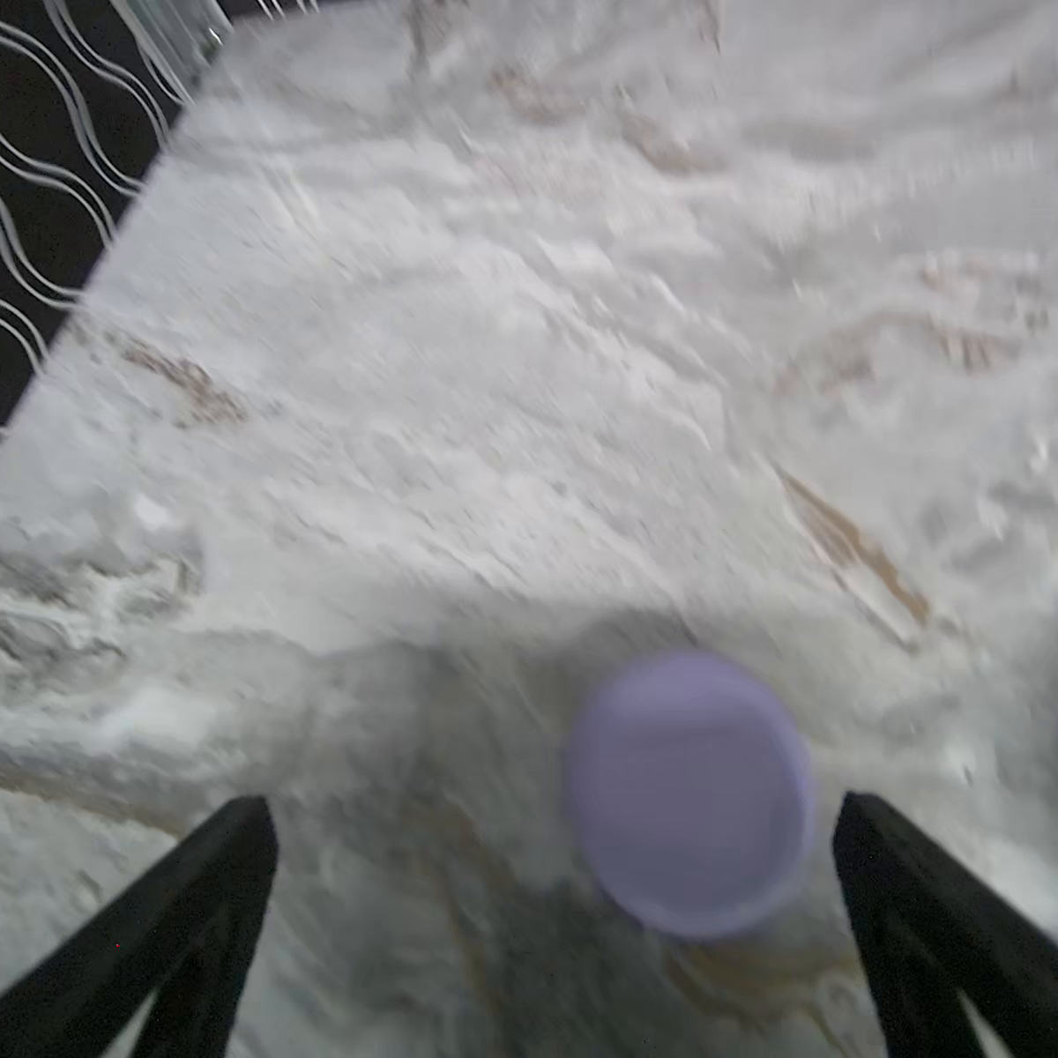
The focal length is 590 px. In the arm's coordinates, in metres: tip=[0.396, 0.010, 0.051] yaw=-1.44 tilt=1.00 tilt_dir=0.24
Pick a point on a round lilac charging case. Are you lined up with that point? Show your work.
Round lilac charging case: pixel (692, 793)
Going straight down, the gripper lands at: (584, 842)
Offset right in the picture ≈ 0.022 m
Offset up in the picture ≈ 0.008 m
Picture right, in the arm's axes = (cos(yaw), sin(yaw)) = (cos(-1.44), sin(-1.44)) = (0.130, -0.991)
Picture up, in the arm's axes = (-sin(yaw), cos(yaw)) = (0.991, 0.130)
Move = offset right · picture right + offset up · picture up = 0.022 · (0.130, -0.991) + 0.008 · (0.991, 0.130) = (0.011, -0.021) m
Goal = tip + move = (0.396, 0.010) + (0.011, -0.021) = (0.407, -0.011) m
Length of the move = √(0.011² + (-0.021)²) = 0.024 m
Lined up (within 0.02 m)? 0.024 ≥ 0.02, so no
